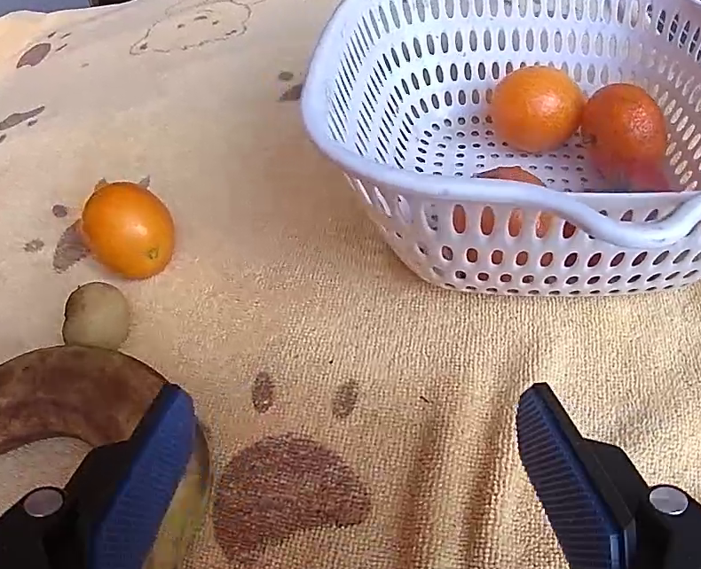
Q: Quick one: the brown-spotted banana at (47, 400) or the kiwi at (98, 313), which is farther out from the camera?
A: kiwi
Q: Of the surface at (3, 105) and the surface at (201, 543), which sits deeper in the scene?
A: surface at (3, 105)
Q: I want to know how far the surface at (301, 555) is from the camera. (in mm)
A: 135
